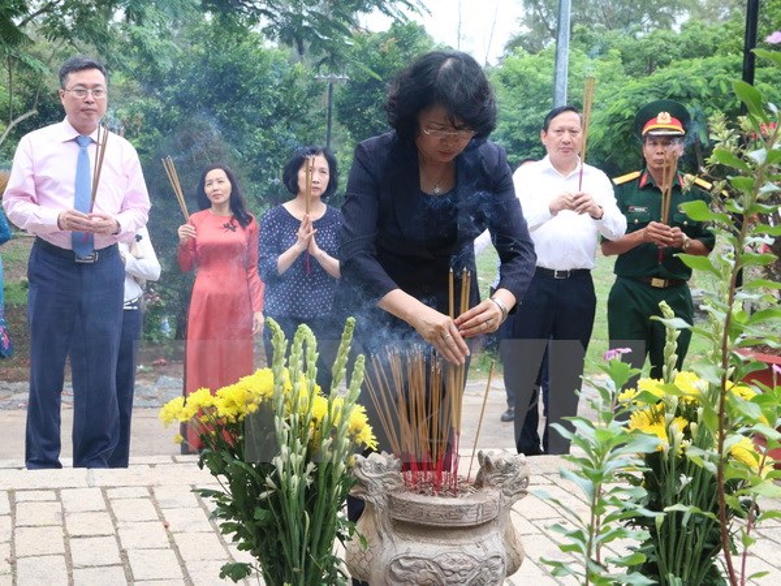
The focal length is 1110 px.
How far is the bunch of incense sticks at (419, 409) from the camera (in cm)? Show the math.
Edges: (421, 343), (414, 488)
Physical span ≈ 36.1 cm
Span in pixels = √((421 - 414)² + (488 - 343)²) = 145 px
Distance = focal length · physical span / span in pixels = 1110 · 36.1 / 145 = 276.4 cm
